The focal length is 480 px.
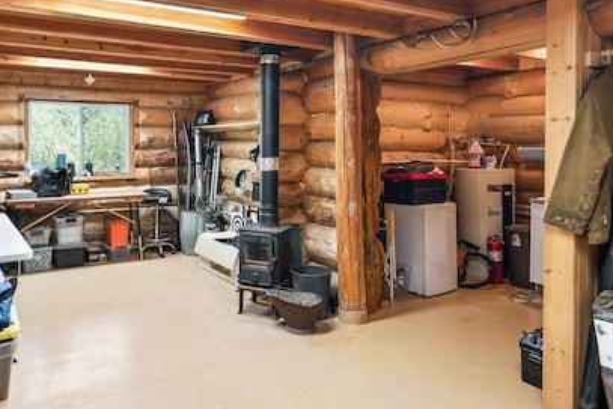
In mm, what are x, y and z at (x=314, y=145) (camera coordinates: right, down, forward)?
(62, -658, 5293)

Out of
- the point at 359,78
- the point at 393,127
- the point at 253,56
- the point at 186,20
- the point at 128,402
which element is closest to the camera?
the point at 128,402

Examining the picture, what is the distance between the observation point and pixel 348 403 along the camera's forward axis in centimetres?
301

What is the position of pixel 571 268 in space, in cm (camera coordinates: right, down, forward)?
(146, 35, 296)

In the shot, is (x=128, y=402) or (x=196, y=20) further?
(x=196, y=20)

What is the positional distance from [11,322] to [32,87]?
4372mm

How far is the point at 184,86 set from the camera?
7106mm

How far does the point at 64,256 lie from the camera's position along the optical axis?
230 inches

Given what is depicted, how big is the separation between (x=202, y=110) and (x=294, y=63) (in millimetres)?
2359

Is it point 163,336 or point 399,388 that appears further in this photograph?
point 163,336

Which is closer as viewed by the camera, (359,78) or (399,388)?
(399,388)

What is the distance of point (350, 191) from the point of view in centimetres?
434

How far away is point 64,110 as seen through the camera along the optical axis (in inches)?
250

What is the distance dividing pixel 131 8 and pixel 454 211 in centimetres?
383

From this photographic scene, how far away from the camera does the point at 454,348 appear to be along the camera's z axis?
3913 millimetres

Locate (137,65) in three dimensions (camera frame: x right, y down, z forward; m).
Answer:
(-2.13, -1.75, 5.71)

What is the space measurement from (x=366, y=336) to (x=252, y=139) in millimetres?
3231

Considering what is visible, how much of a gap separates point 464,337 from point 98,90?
5523 mm

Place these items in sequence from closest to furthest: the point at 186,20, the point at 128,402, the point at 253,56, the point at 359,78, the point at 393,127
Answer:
the point at 128,402
the point at 186,20
the point at 359,78
the point at 253,56
the point at 393,127

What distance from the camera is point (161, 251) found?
21.9 feet

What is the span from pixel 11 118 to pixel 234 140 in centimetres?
303

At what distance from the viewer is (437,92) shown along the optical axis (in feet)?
21.6

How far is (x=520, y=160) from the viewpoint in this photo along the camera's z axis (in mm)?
6482
